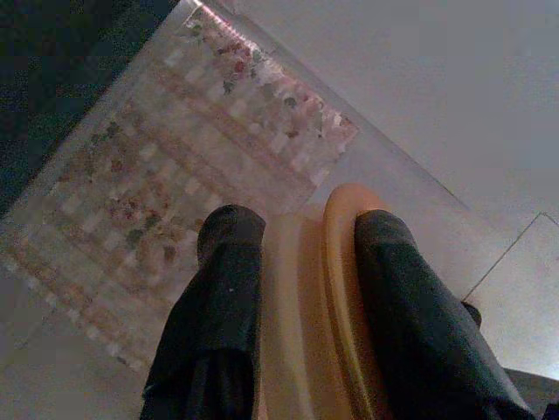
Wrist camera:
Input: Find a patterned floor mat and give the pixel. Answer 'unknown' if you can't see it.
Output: x=165, y=165
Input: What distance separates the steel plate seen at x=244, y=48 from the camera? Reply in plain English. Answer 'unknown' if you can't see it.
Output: unknown
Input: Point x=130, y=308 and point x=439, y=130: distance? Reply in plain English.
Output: The vector from point x=130, y=308 to point x=439, y=130 has a length of 641 millimeters.
